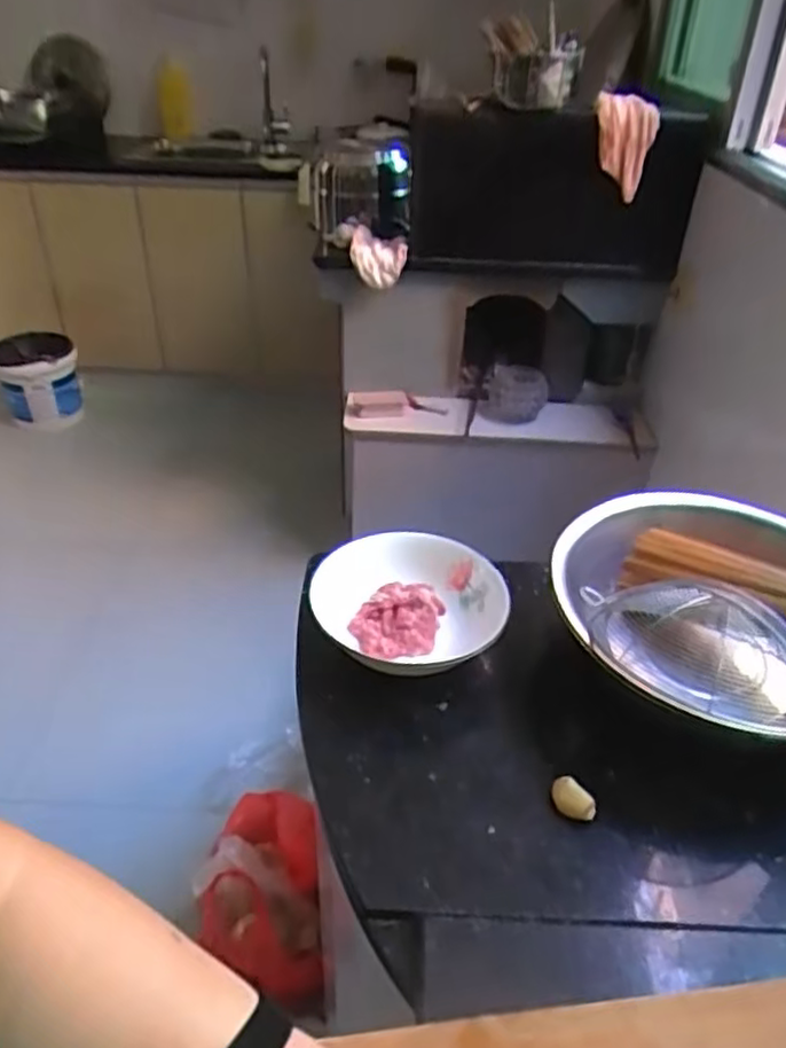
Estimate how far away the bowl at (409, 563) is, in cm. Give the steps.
Opposite edges: (309, 603), (511, 603)
True size: about 18.4 cm
Size in the image = 511 - 309 = 202 px
Focal length: about 740 px
Depth = focal length * true size / size in the image = 740 * 18.4 / 202 = 67.4 cm
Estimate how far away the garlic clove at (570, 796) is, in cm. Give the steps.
Opposite edges: (553, 782), (593, 820)
True size: about 4.0 cm
Size in the image = sqrt((593 - 553)^2 + (820 - 782)^2) = 55 px
Depth = focal length * true size / size in the image = 740 * 4.0 / 55 = 53.8 cm
